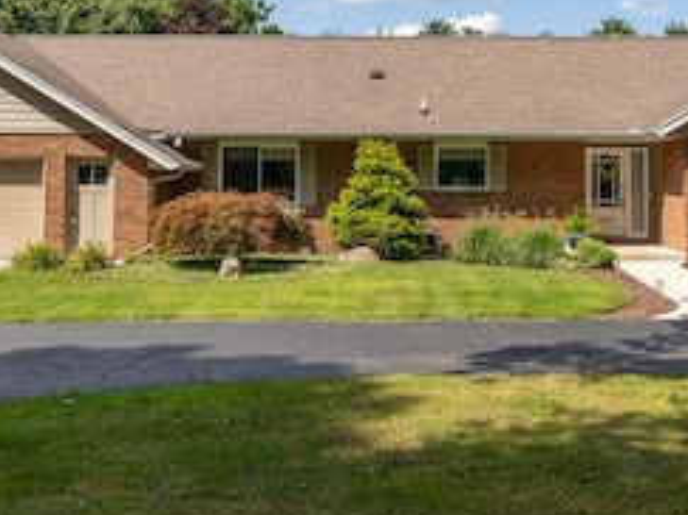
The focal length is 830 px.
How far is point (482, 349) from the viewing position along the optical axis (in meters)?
9.32

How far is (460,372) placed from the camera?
821 cm

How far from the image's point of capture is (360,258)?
1829 centimetres

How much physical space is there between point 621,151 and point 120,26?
23.8 metres

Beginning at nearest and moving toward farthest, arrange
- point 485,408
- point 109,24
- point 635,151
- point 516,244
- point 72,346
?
point 485,408 < point 72,346 < point 516,244 < point 635,151 < point 109,24

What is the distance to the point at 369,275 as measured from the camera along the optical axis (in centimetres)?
1513

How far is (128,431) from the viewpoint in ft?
20.7

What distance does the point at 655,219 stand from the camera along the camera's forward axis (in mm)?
20483

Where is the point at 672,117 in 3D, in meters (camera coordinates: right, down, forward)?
(7.18, -3.07, 17.54)

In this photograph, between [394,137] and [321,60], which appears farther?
[321,60]

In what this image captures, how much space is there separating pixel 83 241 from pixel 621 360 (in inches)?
521

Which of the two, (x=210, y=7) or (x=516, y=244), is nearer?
(x=516, y=244)

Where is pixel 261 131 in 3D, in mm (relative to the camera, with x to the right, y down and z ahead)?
(-1912, -3046, 19741)

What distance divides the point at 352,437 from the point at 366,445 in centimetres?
22

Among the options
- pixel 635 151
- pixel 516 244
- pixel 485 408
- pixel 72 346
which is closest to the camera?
pixel 485 408

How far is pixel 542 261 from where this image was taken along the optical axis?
16986mm

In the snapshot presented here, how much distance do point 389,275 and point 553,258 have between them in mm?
3958

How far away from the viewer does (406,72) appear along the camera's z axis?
2241 cm

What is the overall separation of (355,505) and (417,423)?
1.64 meters

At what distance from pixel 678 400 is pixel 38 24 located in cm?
3563

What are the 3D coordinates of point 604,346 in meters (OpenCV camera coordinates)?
(2.96, 0.98, 9.43)

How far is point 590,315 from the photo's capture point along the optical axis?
11.4 m

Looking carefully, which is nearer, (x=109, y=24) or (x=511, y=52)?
(x=511, y=52)
